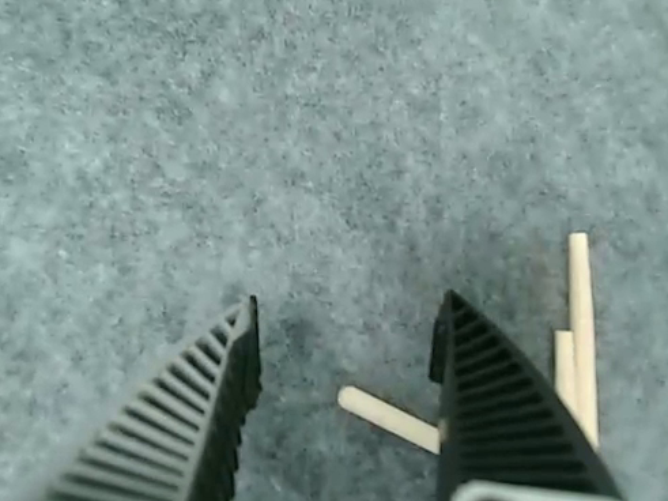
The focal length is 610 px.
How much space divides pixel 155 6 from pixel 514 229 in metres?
0.108

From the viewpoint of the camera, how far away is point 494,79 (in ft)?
0.554

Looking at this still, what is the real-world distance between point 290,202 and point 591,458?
90 mm

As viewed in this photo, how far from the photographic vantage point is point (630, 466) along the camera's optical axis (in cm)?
17.0

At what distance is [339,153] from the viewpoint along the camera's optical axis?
0.156m

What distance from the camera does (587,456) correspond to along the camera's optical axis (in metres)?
0.086

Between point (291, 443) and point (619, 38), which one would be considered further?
point (619, 38)

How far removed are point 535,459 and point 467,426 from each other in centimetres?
1.1

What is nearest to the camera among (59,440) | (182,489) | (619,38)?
(182,489)

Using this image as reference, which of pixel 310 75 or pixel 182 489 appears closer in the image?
pixel 182 489

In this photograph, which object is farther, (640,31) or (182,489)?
(640,31)

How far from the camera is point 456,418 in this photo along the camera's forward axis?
95 mm

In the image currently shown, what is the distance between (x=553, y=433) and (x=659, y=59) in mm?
140

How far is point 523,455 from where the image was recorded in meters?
0.087

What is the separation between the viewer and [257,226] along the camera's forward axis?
5.85 inches

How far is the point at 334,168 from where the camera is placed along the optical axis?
0.508ft

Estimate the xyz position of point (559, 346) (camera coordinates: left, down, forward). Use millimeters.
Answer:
(-58, 25, 159)

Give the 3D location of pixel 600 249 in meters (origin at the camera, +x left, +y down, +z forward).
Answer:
(-0.074, 0.000, 0.173)

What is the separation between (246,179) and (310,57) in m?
0.036

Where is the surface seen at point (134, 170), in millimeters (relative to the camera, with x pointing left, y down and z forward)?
(47, -19, 143)

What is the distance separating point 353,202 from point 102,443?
0.087 metres

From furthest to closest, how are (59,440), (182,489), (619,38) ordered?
(619,38), (59,440), (182,489)

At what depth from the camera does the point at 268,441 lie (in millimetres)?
145
